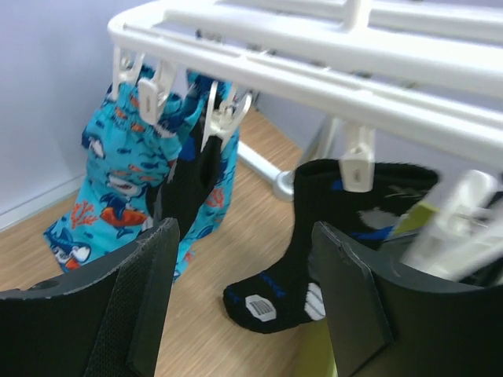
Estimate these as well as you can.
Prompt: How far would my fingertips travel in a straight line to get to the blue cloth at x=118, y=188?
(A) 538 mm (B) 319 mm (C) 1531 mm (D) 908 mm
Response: B

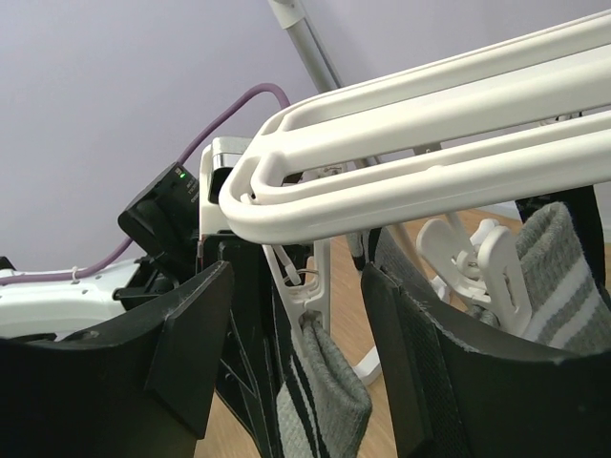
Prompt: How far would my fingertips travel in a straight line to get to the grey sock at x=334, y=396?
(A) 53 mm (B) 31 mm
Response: A

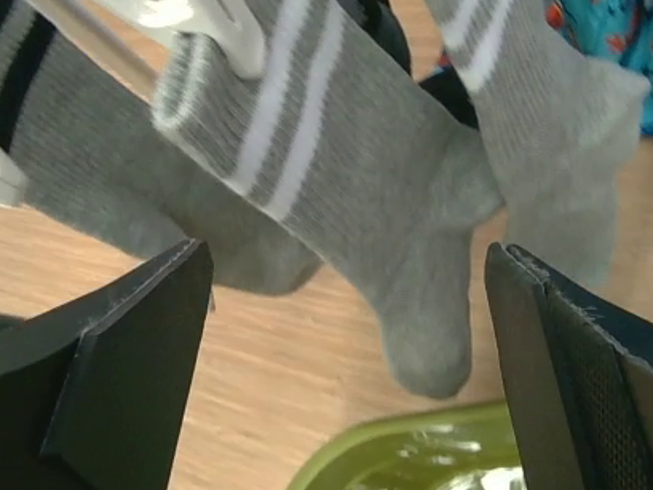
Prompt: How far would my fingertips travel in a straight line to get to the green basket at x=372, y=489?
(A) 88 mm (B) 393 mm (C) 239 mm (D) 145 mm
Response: C

